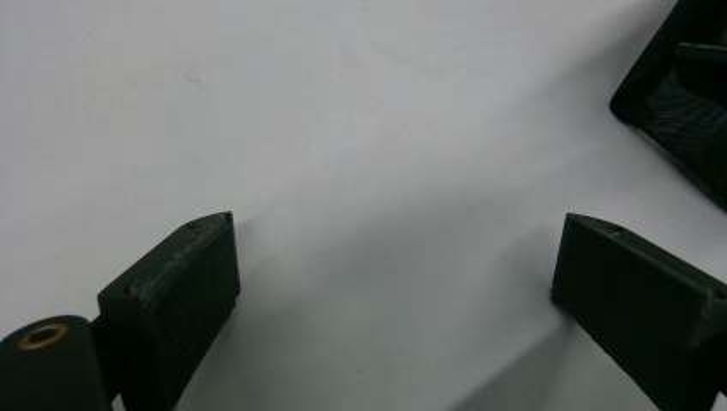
Pick the farther one: point (x=26, y=24) or point (x=693, y=240).
Answer:
Point (x=26, y=24).
Distance of point (x=354, y=201) from the lens? (Unit: inches)
Answer:
About 4.1 inches.
Camera distance of point (x=482, y=206)? (Unit: inches)
Answer:
About 4.0 inches.
In terms of distance from the camera, by what margin does point (x=537, y=96) exceed point (x=708, y=233)? (Unit: inches)
Answer:
About 1.1 inches.
What's the depth to point (x=642, y=225)? (Unit: inches)
Answer:
About 3.8 inches.
